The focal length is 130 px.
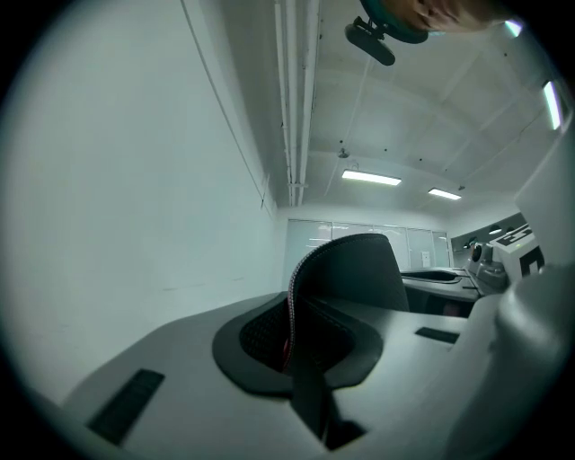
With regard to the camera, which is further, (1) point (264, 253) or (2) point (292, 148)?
(1) point (264, 253)

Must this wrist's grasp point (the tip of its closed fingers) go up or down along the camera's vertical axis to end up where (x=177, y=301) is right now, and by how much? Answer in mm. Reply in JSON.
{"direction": "down", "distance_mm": 312}

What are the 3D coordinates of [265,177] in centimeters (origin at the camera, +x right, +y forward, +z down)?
(-38.3, 214.0, -83.5)

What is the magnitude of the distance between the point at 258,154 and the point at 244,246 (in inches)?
48.75

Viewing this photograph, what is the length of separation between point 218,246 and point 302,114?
1.75 meters

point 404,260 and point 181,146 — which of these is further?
point 404,260

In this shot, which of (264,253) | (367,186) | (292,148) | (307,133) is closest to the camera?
(307,133)

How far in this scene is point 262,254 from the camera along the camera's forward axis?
216.1 cm

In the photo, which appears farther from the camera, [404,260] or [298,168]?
[404,260]

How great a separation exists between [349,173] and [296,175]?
3.343ft

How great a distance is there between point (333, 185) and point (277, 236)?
2120mm

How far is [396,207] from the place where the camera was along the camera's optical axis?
335.5cm

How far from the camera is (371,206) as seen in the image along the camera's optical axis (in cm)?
341.4

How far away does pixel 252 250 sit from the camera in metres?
1.67

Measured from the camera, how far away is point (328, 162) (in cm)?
289.5

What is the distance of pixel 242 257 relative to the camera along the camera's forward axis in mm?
1365

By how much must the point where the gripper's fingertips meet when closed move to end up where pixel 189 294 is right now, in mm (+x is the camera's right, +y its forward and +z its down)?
(-556, 495, 312)

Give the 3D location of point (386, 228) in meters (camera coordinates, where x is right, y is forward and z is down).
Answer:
(2.656, 3.214, 0.018)

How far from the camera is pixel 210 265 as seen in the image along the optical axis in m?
0.84

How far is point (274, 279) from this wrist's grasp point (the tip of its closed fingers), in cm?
299.6

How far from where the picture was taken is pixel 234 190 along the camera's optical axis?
1.16 m

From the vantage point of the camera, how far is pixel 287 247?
3.26 m

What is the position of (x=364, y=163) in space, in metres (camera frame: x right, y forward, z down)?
(1.733, 2.707, -1.494)

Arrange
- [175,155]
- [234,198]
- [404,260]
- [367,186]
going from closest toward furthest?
[175,155] → [234,198] → [404,260] → [367,186]

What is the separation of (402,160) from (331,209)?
2152 millimetres

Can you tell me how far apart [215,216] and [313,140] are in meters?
2.50

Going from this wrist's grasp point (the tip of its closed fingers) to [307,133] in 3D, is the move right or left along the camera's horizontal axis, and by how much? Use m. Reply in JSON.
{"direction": "right", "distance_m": 0.235}
